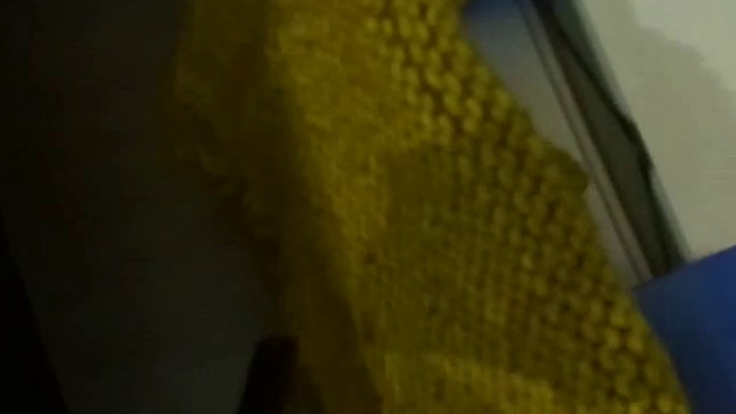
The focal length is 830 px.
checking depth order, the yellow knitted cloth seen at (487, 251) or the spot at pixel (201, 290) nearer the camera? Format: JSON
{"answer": "yellow knitted cloth seen at (487, 251)"}

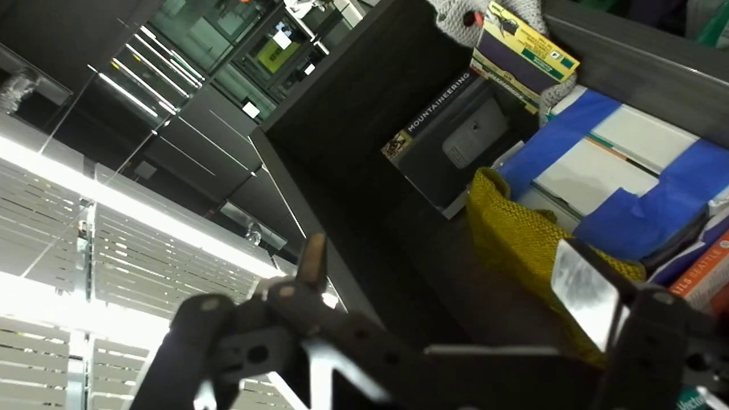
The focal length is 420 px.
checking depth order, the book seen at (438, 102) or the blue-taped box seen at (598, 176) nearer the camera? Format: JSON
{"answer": "blue-taped box"}

